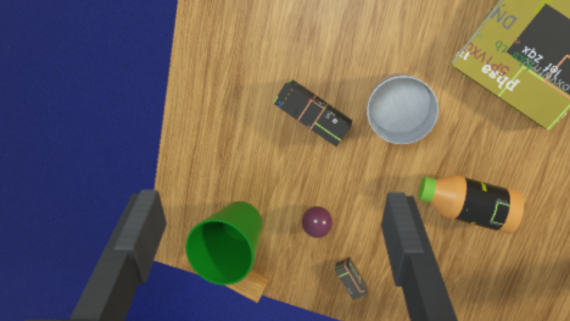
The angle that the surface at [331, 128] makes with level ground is 0°.
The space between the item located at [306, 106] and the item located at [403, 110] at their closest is 2.3cm.
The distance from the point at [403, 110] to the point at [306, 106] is 12.3cm.
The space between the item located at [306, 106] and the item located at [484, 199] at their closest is 11.1cm.
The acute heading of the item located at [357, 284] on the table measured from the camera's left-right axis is 58°.
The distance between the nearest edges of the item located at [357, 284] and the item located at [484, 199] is 13.3cm.
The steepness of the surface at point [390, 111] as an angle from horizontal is 0°.
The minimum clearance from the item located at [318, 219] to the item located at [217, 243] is 5.9cm.
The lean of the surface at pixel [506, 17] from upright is 90°.
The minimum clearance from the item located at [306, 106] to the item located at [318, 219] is 9.3cm.
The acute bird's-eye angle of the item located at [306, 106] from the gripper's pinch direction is 32°.
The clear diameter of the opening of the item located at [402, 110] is 7.5cm.
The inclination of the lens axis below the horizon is 69°.
